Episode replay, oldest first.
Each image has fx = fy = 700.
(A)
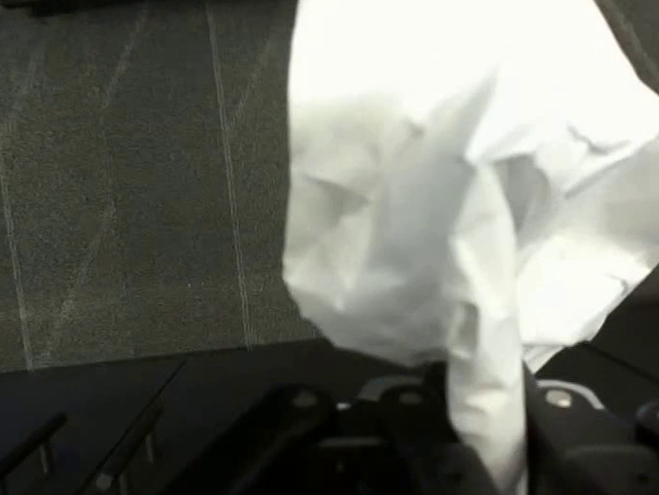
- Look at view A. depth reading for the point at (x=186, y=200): 0.965 m
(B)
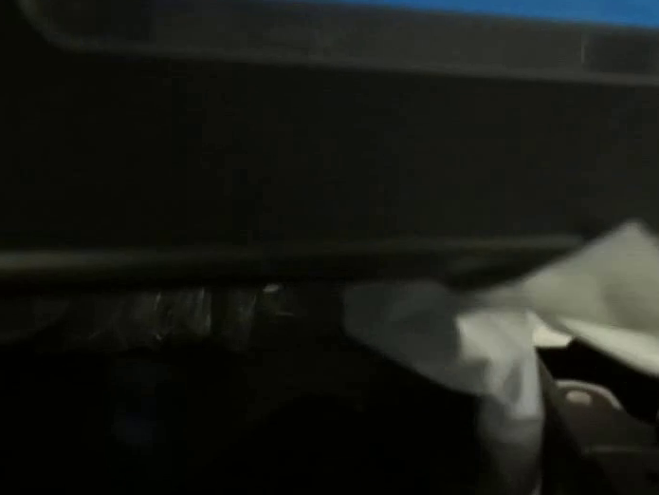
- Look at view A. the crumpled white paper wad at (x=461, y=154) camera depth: 0.113 m
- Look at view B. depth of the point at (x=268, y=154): 0.063 m
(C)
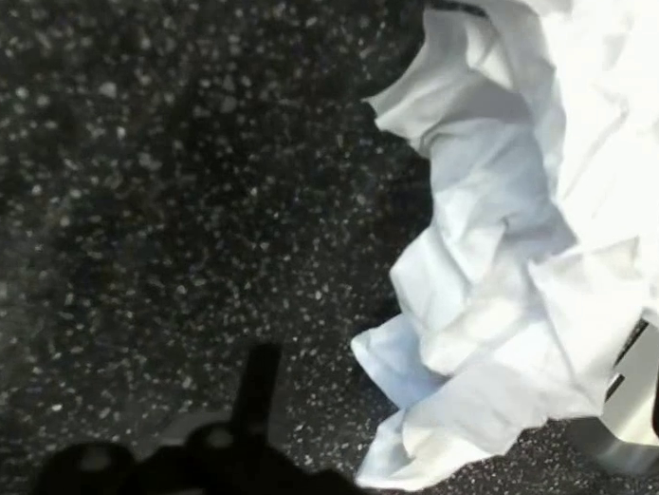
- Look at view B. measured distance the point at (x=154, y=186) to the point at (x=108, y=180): 0.004 m
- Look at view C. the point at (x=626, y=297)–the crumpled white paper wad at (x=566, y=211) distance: 0.037 m
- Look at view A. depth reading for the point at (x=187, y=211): 0.965 m
